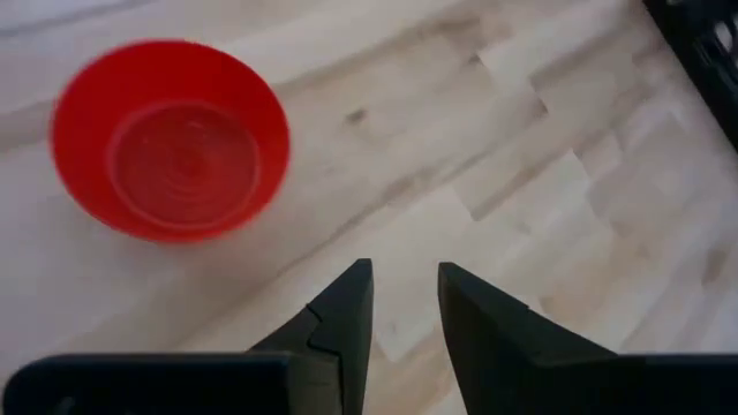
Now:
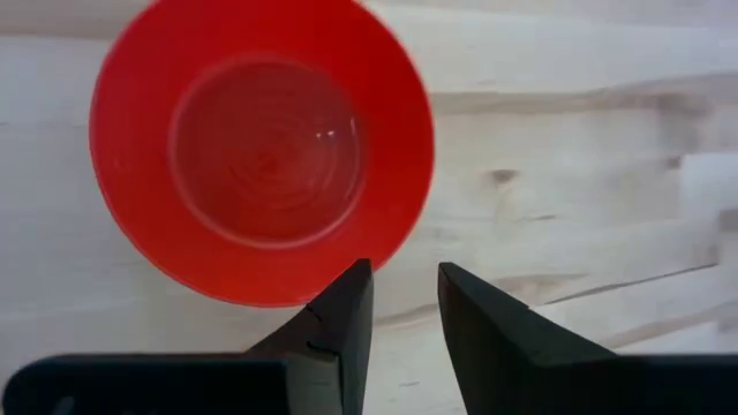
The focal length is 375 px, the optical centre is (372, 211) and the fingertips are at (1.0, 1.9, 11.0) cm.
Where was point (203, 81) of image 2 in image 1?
[122, 133]
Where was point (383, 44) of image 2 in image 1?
[231, 68]
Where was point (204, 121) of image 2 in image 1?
[131, 159]
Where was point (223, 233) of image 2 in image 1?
[177, 227]
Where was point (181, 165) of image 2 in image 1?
[125, 191]
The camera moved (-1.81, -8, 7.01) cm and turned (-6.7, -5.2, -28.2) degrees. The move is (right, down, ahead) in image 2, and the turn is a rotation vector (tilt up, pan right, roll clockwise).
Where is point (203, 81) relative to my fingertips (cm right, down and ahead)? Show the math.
Same point in image 1: (122, 133)
Lens distortion: small
With the camera's turn undone = (122, 133) rotated by (6.7, 5.2, 28.2) degrees = (232, -10)
Shift in y = -10 - 81 = -91 px
Pixels from centre = -10 - 211 = -221 px
Depth = (focal length × move down - pixels from centre × move ahead) / shift = (375 × (-8) - (-221) × 7.01) / (-91) = (-3000 - (-1549.21)) / (-91) = -1450.79 / (-91) = 15.9 cm
Right of the camera = (x - centre x) × depth / focal length = (203 - 372) × 15.9 / 375 = -7.2 cm
Down from the camera = (y - centre y) × depth / focal length = (81 - 211) × 15.9 / 375 = -5.5 cm
Offset = (right, down, depth) - fingertips = (-7.2, -5.5, 15.9) - (1.0, 1.9, 11.0) = (-8.2, -7.4, 4.9) cm
If I closed now, would that point be between the fingertips? no
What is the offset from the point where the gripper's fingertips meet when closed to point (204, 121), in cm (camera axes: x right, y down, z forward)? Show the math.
Same point in image 1: (131, 159)
Lens distortion: small
With the camera's turn undone = (131, 159) rotated by (6.7, 5.2, 28.2) degrees = (229, 19)
Shift in y = 19 - 121 = -102 px
Pixels from centre = 19 - 211 = -192 px
Depth = (focal length × move down - pixels from centre × move ahead) / shift = (375 × (-8) - (-192) × 7.01) / (-102) = (-3000 - (-1345.92)) / (-102) = -1654.08 / (-102) = 16.2 cm
Right of the camera = (x - centre x) × depth / focal length = (204 - 372) × 16.2 / 375 = -7.3 cm
Down from the camera = (y - centre y) × depth / focal length = (121 - 211) × 16.2 / 375 = -3.9 cm
Offset = (right, down, depth) - fingertips = (-7.3, -3.9, 16.2) - (1.0, 1.9, 11.0) = (-8.3, -5.8, 5.2) cm
If I closed now, would that point be between the fingertips? no
